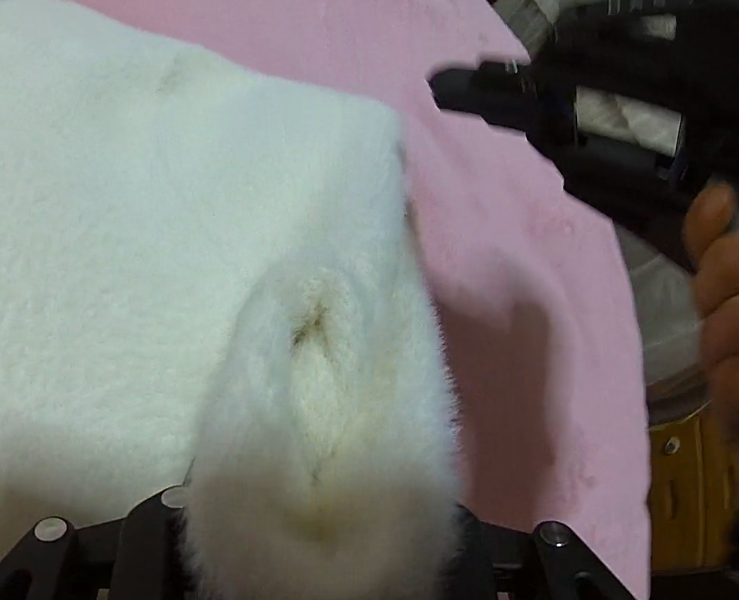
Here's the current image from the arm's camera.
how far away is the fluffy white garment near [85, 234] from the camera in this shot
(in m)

0.109

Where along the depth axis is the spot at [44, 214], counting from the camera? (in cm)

10.3

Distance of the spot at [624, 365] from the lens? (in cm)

31.0

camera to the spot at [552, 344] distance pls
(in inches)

10.5

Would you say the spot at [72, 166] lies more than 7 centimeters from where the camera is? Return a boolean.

true

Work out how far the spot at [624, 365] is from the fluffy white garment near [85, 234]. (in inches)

14.8

